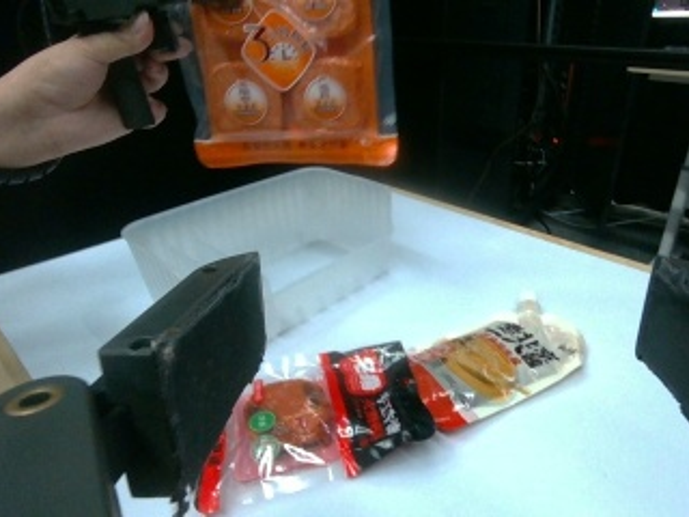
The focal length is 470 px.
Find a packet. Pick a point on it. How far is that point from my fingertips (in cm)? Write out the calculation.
Where the fingertips would meet: at (440, 285), depth ≈ 11.2 cm
Packet: at (289, 70), depth ≈ 39.2 cm
Ahead = object depth - fingertip depth = 39.2 - 11.2 = 28.0 cm
Right of the fingertips ≈ -10.5 cm
Down from the fingertips ≈ -16.4 cm
Distance = sqrt(ahead^2 + right^2 + down^2) = sqrt(28.0^2 + (-10.5)^2 + (-16.4)^2) = 34.1 cm
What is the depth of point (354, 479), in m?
0.298
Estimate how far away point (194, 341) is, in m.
0.070
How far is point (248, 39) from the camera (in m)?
0.382
